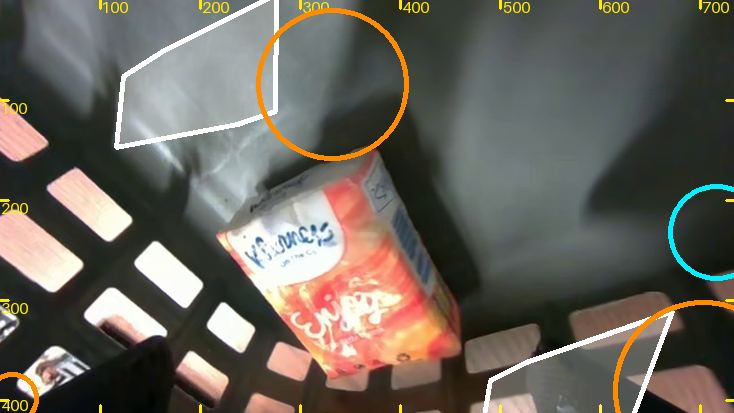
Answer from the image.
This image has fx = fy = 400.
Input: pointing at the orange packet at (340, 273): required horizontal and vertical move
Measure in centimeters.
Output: left 0.1 cm, up 0.5 cm
